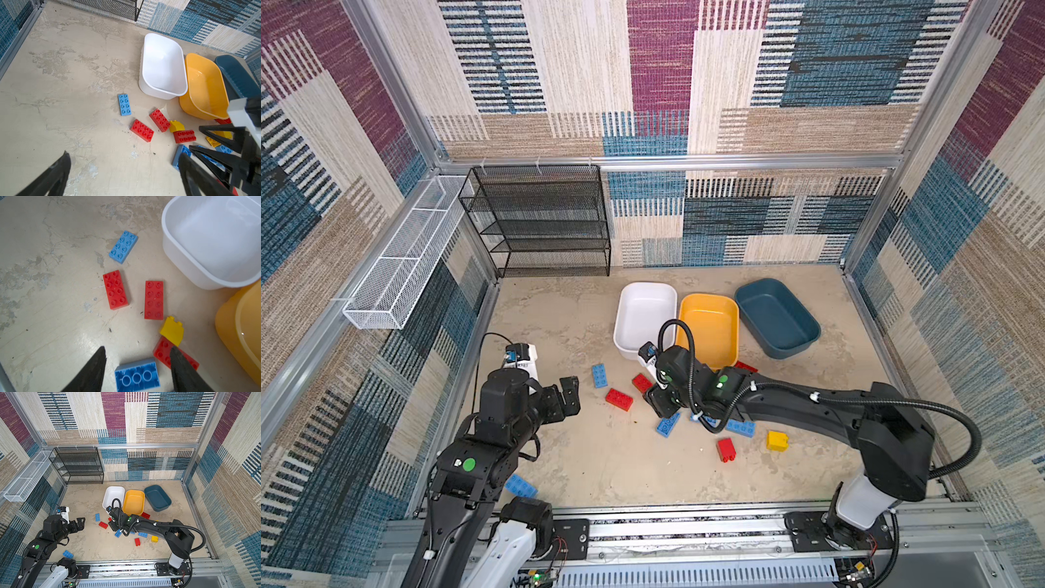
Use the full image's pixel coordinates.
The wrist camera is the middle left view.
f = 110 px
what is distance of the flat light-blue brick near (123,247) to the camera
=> 22.3 centimetres
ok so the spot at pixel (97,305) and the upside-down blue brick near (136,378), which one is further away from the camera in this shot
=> the spot at pixel (97,305)
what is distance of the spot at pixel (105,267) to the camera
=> 23.3 centimetres
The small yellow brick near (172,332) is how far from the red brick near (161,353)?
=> 3.6 centimetres
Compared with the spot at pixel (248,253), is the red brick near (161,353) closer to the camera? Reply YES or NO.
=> YES
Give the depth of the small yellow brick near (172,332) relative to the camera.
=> 16.2 centimetres
